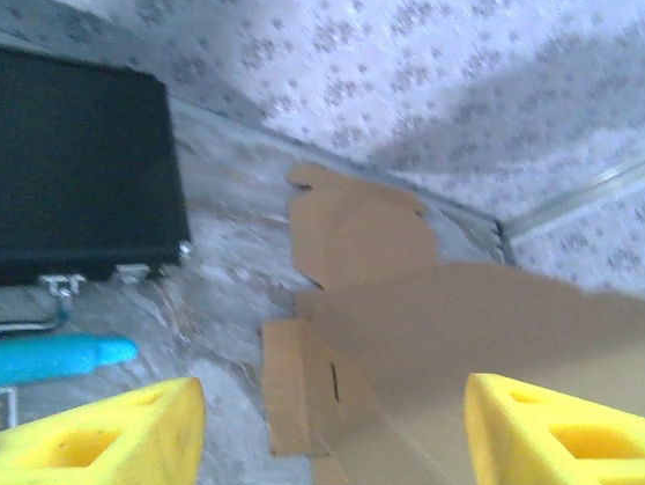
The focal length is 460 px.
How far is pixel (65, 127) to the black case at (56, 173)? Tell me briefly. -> approx 4.6 centimetres
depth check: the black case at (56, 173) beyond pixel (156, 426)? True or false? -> True.
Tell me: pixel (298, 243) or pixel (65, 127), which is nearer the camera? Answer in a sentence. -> That's pixel (65, 127).
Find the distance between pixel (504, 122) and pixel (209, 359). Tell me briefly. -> 50.2 centimetres
